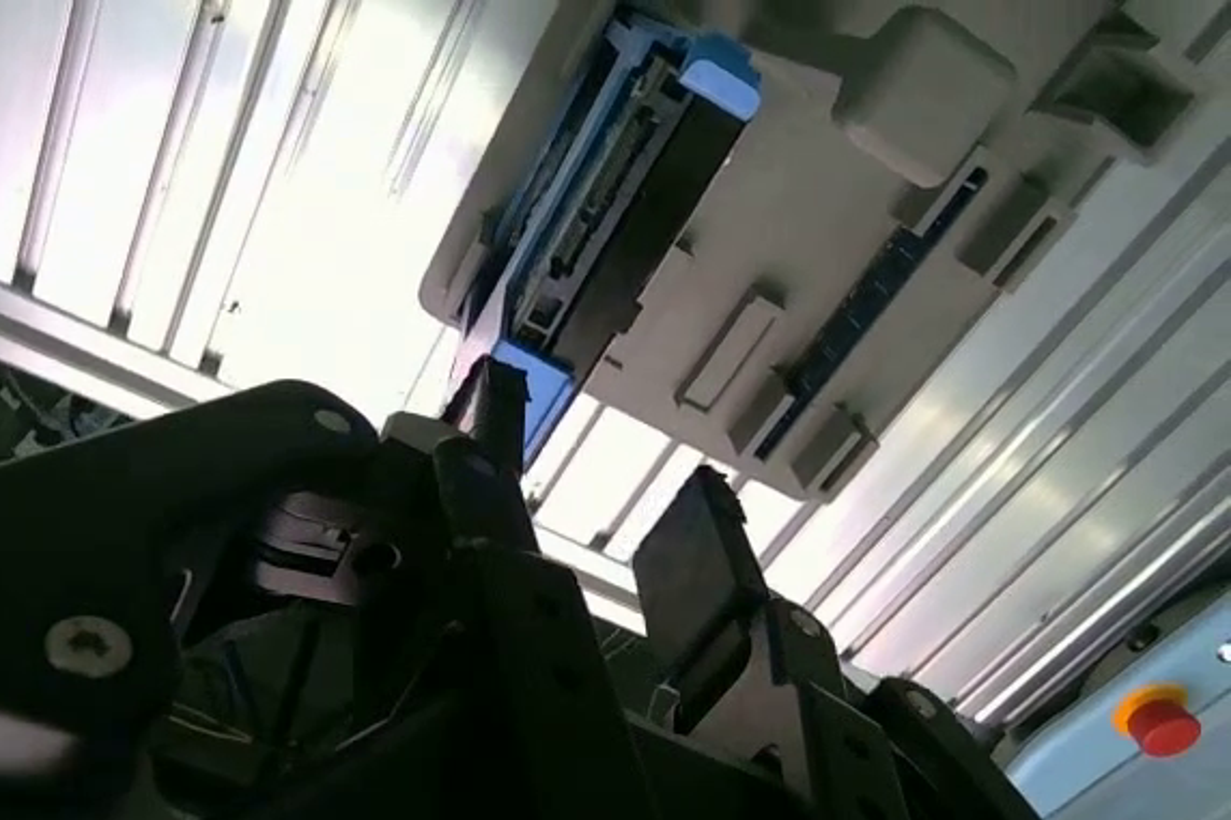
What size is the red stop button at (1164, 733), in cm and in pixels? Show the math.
Actual span ≈ 2.8 cm
Edge pixels: (1164, 700), (1164, 756)
Span in pixels = 756 − 700 = 56 px
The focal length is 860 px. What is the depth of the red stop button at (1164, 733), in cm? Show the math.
Depth = focal length × actual span / span in pixels = 860 × 2.8 / 56 = 43.0 cm
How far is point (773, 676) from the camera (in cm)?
11.1
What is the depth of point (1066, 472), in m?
0.406
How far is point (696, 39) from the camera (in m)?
0.167
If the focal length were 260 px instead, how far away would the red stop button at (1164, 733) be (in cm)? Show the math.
Depth = focal length × actual span / span in pixels = 260 × 2.8 / 56 = 13.0 cm
